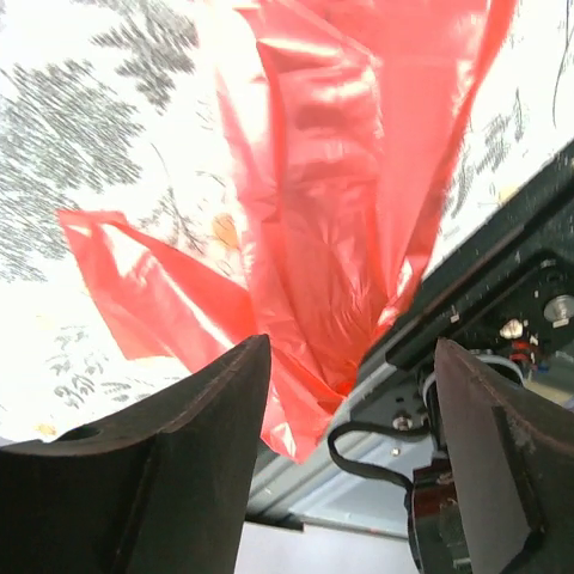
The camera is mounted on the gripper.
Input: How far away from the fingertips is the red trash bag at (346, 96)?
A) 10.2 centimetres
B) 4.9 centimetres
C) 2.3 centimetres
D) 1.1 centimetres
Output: A) 10.2 centimetres
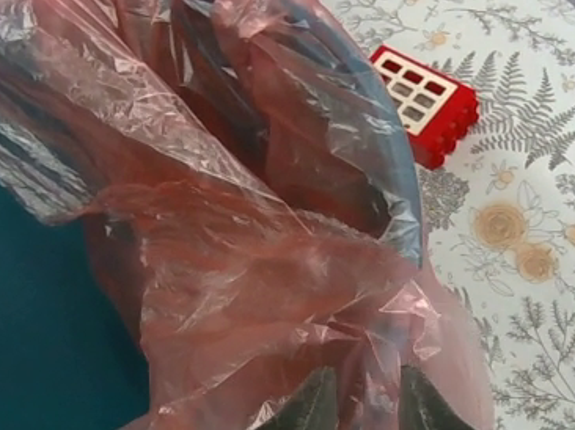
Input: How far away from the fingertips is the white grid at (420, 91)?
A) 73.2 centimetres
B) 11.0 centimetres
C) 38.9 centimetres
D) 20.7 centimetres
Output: C) 38.9 centimetres
